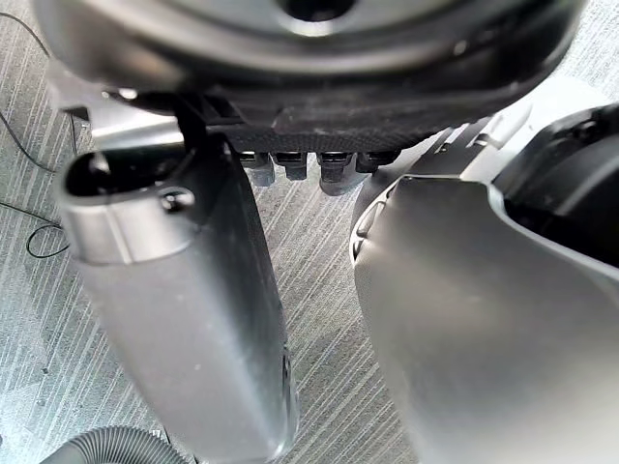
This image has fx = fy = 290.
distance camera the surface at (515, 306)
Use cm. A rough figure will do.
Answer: 7 cm
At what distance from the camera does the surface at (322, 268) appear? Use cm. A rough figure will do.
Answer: 69 cm
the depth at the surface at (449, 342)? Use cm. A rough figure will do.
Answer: 8 cm
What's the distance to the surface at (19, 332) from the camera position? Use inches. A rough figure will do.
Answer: 33 in
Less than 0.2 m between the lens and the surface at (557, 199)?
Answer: yes
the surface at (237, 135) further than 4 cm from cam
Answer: yes
